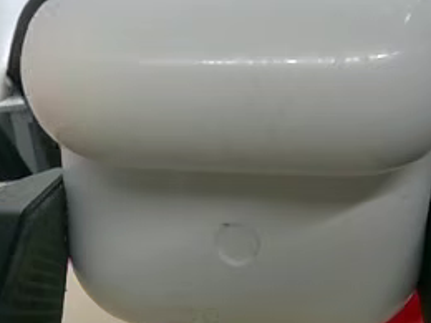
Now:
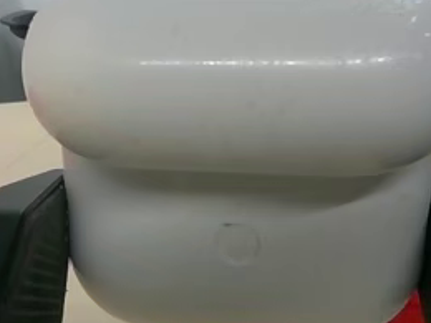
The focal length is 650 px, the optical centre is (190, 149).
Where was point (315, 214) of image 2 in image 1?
moved
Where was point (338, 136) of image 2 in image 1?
moved
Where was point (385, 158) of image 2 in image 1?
on the gripper
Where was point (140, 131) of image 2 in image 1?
moved
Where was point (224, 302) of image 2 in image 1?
moved
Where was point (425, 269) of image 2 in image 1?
on the gripper
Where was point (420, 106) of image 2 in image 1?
on the gripper
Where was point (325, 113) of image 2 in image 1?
moved
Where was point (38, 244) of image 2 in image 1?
on the gripper
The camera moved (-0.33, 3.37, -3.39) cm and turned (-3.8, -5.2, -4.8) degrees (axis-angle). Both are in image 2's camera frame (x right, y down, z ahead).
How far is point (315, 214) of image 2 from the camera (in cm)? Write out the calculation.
Same point in image 1: it moved, so can't triangulate
Estimated depth ≈ 8.4 cm
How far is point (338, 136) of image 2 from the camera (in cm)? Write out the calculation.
Same point in image 1: it moved, so can't triangulate
Estimated depth ≈ 7.5 cm
